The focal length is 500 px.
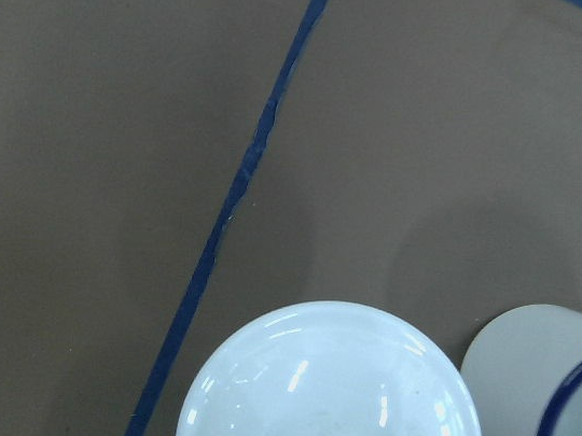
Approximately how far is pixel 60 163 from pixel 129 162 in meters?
0.040

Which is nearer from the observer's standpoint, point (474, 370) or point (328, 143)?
point (474, 370)

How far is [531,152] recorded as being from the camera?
0.313 m

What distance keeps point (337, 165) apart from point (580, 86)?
163mm

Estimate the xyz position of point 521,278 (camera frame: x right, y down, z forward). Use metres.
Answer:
(0.145, 0.038, 0.313)

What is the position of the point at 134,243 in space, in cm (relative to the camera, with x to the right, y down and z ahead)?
(-9.3, 1.5, 29.9)

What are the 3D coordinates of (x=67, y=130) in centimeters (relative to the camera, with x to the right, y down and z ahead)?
(-13.2, -5.2, 29.7)

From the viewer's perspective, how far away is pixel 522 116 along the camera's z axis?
12.29 inches

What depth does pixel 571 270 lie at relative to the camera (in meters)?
0.315

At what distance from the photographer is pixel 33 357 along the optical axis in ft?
0.971

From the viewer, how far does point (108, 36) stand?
0.978 feet

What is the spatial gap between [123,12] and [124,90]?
47 millimetres

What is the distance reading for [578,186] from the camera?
31.5 centimetres

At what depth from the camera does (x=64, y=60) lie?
297 mm

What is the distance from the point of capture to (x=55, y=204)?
0.297 metres

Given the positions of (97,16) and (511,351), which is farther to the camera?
(97,16)

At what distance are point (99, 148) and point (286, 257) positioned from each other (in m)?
0.129

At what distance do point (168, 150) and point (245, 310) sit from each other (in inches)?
4.21

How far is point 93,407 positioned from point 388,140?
0.239m

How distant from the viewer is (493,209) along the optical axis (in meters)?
0.312

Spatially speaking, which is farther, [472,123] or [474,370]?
[472,123]
